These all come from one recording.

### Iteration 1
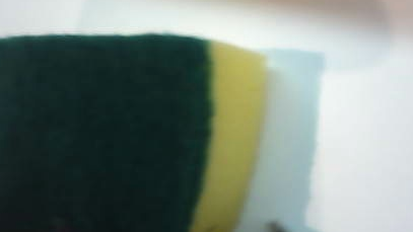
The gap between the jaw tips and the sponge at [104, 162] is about 2.0 cm.

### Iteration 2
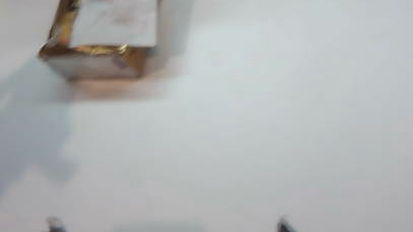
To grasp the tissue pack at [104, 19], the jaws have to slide left.
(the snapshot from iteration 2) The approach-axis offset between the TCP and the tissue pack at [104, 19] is 34.5 cm.
